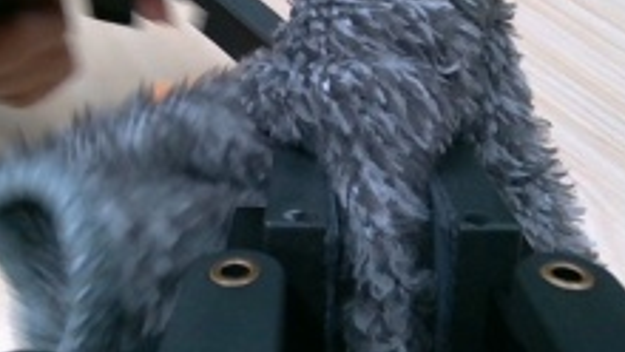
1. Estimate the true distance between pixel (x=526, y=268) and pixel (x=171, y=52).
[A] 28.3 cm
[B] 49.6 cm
[A]
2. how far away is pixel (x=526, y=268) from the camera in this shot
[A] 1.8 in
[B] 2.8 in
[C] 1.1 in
[B]
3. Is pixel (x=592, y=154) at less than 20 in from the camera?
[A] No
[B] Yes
[B]
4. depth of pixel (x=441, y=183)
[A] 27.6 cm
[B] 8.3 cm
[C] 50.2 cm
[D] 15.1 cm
[B]
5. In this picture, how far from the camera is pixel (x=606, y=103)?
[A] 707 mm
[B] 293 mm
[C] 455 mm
[B]
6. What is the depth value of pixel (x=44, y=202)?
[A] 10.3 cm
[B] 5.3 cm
[A]
